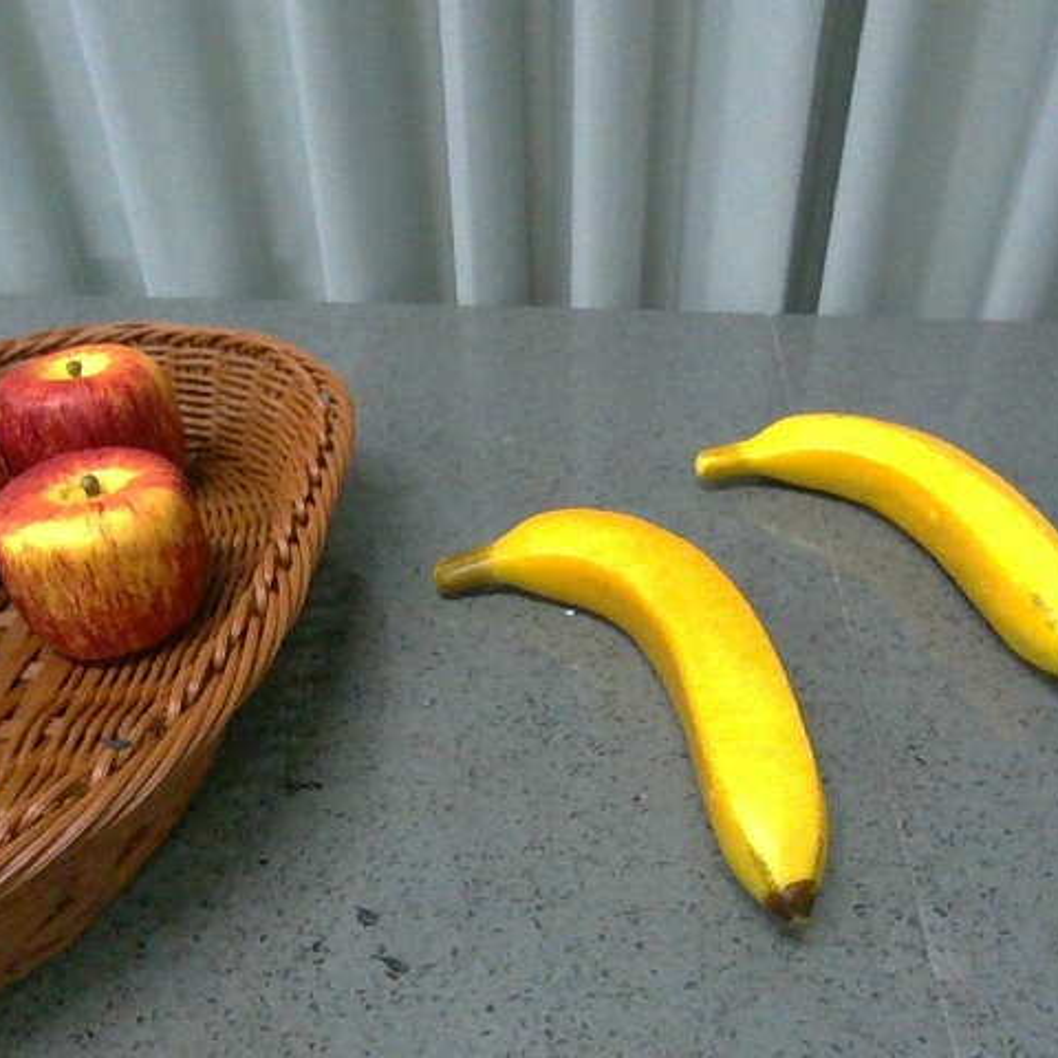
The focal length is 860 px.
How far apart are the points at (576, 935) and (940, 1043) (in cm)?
9.4
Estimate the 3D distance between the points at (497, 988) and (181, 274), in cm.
60.3
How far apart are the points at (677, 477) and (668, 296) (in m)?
0.302
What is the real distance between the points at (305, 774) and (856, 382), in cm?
40.7
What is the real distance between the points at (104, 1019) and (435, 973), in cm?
8.4
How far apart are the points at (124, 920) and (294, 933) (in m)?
0.049
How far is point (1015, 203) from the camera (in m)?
0.592
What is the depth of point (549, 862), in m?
0.255
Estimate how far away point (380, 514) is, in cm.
41.4
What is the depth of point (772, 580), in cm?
36.6
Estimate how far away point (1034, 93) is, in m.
0.557
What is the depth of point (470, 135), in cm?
58.3
